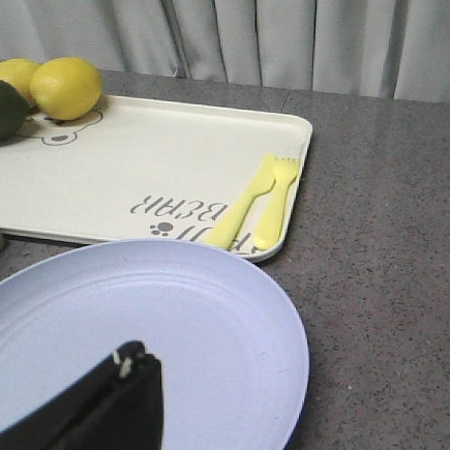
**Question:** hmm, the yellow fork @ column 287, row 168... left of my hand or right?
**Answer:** Left.

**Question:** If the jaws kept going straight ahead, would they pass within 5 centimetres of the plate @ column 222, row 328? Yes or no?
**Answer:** No.

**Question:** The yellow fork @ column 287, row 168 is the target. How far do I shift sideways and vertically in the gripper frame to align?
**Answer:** Left by 1.8 centimetres / down by 4.6 centimetres.

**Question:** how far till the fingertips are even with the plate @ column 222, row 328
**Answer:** 21.0 centimetres.

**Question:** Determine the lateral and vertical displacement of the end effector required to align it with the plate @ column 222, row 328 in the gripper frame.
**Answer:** Left by 5.7 centimetres / down by 11.5 centimetres.

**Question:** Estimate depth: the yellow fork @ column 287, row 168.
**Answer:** 51.2 centimetres.

